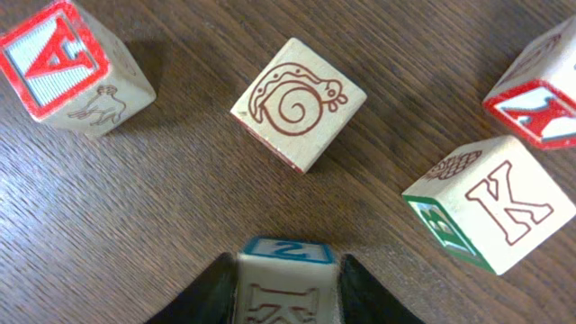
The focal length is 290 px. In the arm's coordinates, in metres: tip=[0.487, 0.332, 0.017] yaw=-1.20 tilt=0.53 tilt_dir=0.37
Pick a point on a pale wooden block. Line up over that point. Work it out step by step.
Pale wooden block: at (289, 268)
Spot straight below the gripper: (284, 268)
Error right in the picture ≈ 0.002 m
Error up in the picture ≈ 0.002 m
Picture right, in the arm's axes = (cos(yaw), sin(yaw)) = (cos(-1.20), sin(-1.20)) = (0.362, -0.932)
Picture up, in the arm's axes = (-sin(yaw), cos(yaw)) = (0.932, 0.362)
Move = error right · picture right + error up · picture up = 0.002 · (0.362, -0.932) + 0.002 · (0.932, 0.362) = (0.003, -0.001) m
New position = tip + move = (0.487, 0.332) + (0.003, -0.001) = (0.490, 0.331) m
Length of the move = √(0.003² + (-0.001)²) = 0.003 m
Lined up to begin with (within 0.02 m)? 0.003 < 0.02, so yes
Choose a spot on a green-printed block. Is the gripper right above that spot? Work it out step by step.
Green-printed block: at (427, 207)
Spot straight below the gripper: (284, 268)
Error right in the picture ≈ 0.048 m
Error up in the picture ≈ 0.020 m
Picture right, in the arm's axes = (cos(yaw), sin(yaw)) = (cos(-1.20), sin(-1.20)) = (0.362, -0.932)
Picture up, in the arm's axes = (-sin(yaw), cos(yaw)) = (0.932, 0.362)
Move = error right · picture right + error up · picture up = 0.048 · (0.362, -0.932) + 0.020 · (0.932, 0.362) = (0.036, -0.037) m
New position = tip + move = (0.487, 0.332) + (0.036, -0.037) = (0.523, 0.295) m
Length of the move = √(0.036² + (-0.037)²) = 0.052 m
Lined up (within 0.02 m)? 0.052 ≥ 0.02, so no
